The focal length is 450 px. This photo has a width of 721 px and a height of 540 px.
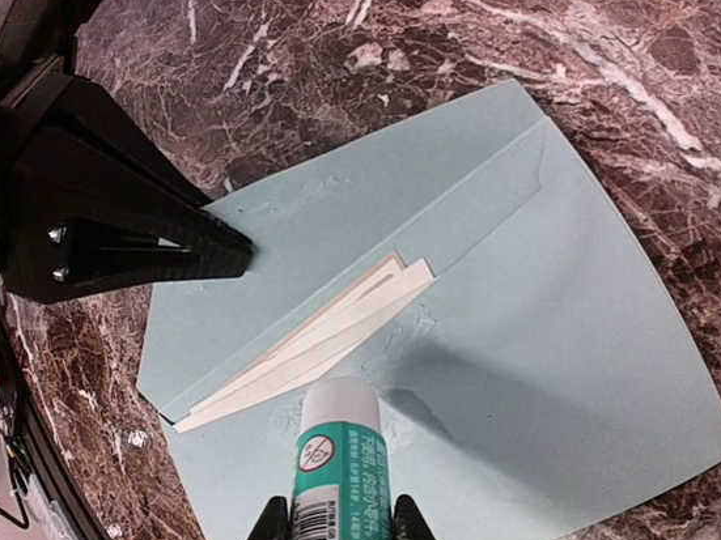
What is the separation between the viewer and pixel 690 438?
95 mm

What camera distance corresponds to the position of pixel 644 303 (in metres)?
0.106

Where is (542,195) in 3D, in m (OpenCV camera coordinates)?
(0.053, -0.022, 0.122)

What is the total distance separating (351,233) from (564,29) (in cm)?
9.9

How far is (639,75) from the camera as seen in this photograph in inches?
4.32

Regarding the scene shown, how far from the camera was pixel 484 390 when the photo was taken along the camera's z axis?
129 millimetres

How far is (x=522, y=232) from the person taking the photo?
125mm

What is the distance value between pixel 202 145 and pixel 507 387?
0.175m

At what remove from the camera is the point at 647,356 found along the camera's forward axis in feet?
0.345

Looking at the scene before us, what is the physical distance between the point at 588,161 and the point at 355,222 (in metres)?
0.074

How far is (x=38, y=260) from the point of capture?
114mm

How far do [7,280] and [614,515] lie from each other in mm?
207

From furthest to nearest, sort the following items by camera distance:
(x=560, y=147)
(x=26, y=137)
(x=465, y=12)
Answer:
1. (x=465, y=12)
2. (x=560, y=147)
3. (x=26, y=137)

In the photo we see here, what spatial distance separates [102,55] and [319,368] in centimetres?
31.4

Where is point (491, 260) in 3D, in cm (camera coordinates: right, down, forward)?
(3.9, -0.3, 12.9)

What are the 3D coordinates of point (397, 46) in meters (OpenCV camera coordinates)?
(0.014, -0.084, 0.154)

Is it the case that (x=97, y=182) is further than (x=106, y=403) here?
No

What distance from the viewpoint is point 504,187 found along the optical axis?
12.7cm

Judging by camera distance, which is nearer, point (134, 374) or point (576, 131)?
point (576, 131)

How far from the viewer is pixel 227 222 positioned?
136 millimetres

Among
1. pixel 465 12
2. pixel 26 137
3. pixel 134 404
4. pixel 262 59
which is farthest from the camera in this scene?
pixel 134 404

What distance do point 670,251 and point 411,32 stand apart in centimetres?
11.6

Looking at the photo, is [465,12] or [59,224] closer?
[59,224]
